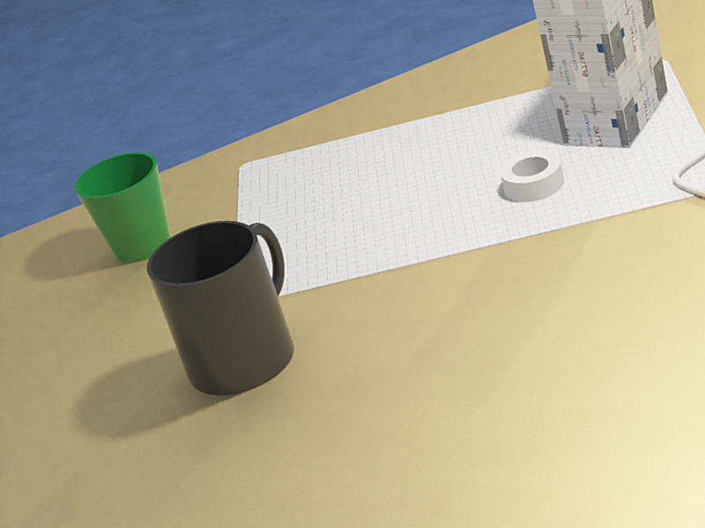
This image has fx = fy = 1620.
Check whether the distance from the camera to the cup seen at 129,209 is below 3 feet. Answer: No
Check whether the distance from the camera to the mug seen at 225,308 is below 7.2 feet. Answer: Yes
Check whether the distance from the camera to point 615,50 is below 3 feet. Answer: No
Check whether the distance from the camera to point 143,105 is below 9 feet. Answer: No
